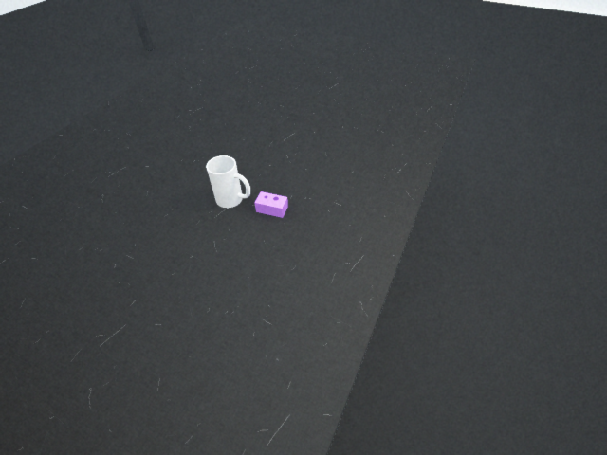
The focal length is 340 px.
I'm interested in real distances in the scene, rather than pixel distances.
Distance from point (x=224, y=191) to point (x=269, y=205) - 0.111 metres
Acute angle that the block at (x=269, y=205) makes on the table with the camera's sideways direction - 17°
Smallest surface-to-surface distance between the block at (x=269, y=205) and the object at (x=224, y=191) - 0.018 metres
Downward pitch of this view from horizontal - 49°
